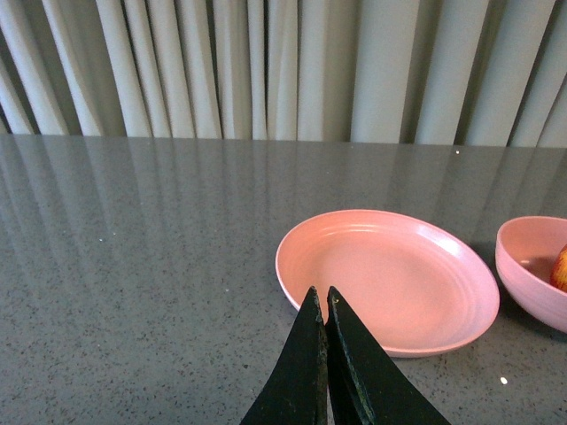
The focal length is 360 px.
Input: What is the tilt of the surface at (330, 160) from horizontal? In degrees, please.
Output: 0 deg
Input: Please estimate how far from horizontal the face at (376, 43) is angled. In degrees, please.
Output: 84 deg
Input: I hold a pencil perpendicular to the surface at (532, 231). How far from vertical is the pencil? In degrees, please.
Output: 65 deg
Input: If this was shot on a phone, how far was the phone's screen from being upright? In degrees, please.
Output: 30 deg
